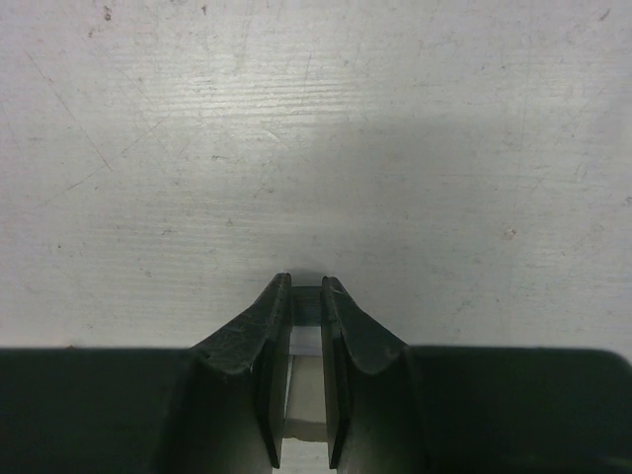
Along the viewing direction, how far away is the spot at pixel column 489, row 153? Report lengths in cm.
That's 13.8 cm.
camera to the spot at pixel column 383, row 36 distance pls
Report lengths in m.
0.130 m from the camera.
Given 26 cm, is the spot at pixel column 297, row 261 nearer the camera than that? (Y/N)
Y
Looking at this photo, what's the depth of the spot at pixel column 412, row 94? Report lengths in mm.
The depth is 135 mm.
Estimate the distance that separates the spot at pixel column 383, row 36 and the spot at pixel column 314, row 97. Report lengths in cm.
They're about 3.1 cm apart.
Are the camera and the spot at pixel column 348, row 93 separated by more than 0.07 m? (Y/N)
Y
